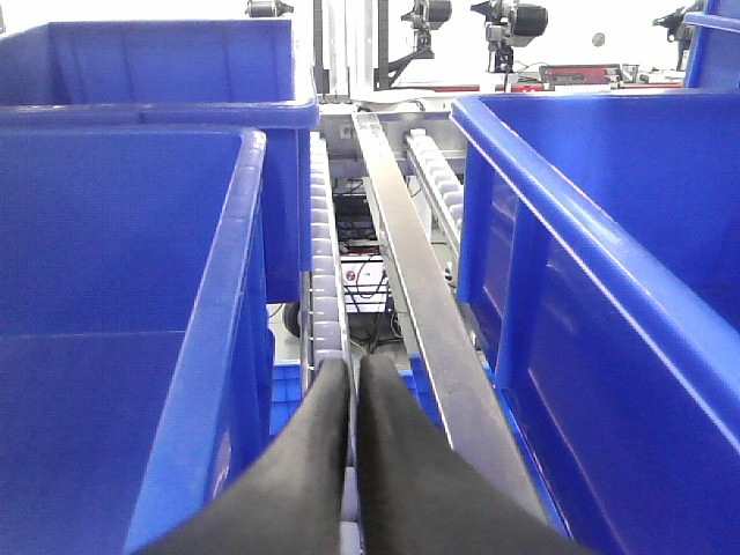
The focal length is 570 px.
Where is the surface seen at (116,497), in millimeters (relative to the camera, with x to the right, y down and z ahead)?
(-129, 131, 308)

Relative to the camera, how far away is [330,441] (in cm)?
8.3

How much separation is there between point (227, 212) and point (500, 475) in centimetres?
17.1

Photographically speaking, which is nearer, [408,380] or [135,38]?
[408,380]

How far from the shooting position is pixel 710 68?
2.679 ft

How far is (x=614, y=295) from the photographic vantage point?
198 mm

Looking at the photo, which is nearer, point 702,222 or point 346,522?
point 346,522

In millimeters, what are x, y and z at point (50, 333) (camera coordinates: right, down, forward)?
(-225, 59, 423)

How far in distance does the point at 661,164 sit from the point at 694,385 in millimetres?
332

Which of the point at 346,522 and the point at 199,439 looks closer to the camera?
the point at 199,439

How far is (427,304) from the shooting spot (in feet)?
1.340

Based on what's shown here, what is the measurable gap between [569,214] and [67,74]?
2.411 feet

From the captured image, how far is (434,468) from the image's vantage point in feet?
0.250

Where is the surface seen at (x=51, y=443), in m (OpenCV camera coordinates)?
(-0.181, 0.113, 0.342)

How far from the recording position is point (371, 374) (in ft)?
0.352

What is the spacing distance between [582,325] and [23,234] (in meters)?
0.351

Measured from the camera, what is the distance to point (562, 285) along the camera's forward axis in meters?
0.283

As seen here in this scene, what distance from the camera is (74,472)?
323 millimetres

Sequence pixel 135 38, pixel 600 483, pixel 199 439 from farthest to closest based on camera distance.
pixel 135 38 > pixel 600 483 > pixel 199 439

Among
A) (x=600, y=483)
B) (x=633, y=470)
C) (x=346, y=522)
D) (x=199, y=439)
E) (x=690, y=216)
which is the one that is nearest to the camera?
(x=199, y=439)

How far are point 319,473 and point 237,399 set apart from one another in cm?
14.8

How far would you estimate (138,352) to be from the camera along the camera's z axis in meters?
0.409

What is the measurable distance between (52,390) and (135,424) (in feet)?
0.233
